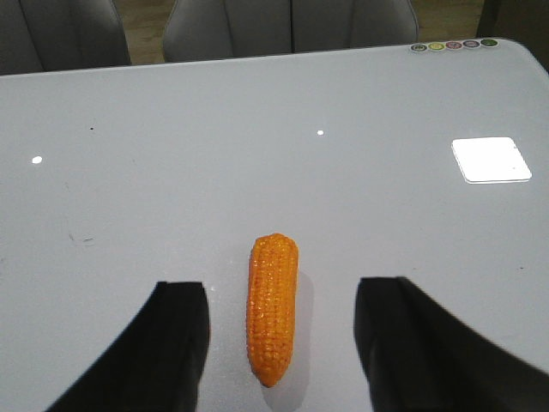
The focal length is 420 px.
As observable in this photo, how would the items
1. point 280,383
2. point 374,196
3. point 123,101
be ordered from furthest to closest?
point 123,101 → point 374,196 → point 280,383

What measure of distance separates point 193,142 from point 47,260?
0.235 metres

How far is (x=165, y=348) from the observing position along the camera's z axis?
0.085 m

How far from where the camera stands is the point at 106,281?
43.2cm

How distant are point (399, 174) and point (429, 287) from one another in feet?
0.515

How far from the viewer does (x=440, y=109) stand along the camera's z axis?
1.948 feet

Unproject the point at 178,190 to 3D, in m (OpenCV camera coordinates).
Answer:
(-0.114, -0.006, 0.521)

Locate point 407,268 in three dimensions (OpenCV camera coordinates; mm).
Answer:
(133, 71, 416)

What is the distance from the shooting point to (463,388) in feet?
0.241

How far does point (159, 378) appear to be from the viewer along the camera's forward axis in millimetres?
78

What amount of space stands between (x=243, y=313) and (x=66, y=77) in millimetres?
572

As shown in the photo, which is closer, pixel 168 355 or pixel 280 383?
pixel 168 355

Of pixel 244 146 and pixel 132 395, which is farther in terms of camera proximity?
pixel 244 146

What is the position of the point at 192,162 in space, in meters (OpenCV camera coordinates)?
(-0.104, -0.044, 0.557)

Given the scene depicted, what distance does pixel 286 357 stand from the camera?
338mm

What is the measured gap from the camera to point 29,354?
38.3 cm

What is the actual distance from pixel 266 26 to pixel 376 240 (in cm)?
57.6

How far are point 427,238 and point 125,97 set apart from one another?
1.657 feet

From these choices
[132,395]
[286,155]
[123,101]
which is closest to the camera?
[132,395]

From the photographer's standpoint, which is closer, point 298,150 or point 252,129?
point 298,150

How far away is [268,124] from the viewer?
0.603 meters

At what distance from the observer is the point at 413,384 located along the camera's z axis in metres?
0.078

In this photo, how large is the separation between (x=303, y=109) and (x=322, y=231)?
23.4 centimetres
